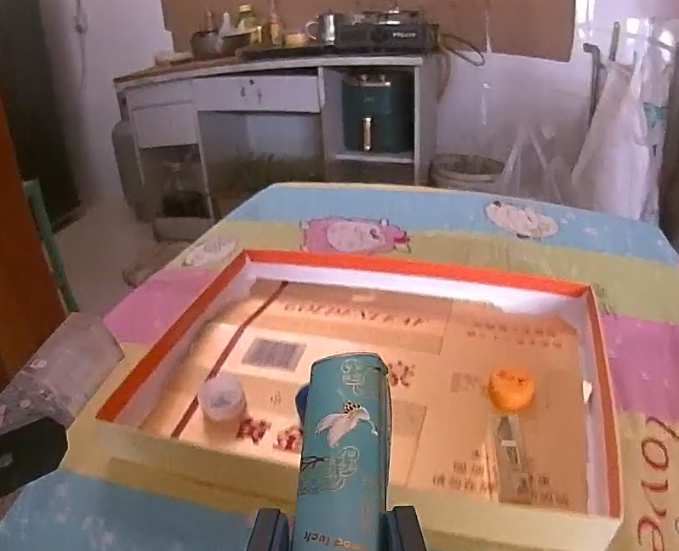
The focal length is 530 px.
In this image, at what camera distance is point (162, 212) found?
2.257 m

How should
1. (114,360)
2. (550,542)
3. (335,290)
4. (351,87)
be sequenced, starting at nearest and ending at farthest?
(114,360) → (550,542) → (335,290) → (351,87)

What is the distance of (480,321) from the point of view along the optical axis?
397mm

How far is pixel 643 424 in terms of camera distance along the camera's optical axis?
29.4 centimetres

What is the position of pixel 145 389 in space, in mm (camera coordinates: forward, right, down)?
(332, -131, 73)

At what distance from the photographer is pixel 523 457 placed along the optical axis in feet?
0.834

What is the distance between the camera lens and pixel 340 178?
76.20 inches

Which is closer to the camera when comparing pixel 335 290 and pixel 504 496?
pixel 504 496

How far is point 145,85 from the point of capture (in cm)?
189.1

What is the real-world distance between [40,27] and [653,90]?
9.105 feet

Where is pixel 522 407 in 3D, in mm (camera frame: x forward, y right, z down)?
(307, 114, 79)

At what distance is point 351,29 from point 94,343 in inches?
66.63

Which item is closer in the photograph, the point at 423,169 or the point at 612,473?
the point at 612,473

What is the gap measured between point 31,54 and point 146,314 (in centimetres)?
267.4

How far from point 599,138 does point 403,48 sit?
65.8 centimetres

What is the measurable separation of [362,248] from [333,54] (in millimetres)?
1313

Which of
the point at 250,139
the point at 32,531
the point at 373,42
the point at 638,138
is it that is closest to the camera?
the point at 32,531

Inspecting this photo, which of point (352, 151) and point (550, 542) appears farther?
point (352, 151)

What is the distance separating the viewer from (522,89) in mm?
1920

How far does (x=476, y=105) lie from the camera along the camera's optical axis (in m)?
1.997

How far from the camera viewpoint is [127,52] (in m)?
2.389

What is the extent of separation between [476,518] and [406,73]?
1703 mm

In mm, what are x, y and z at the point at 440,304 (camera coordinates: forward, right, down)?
(421, 81, 23)
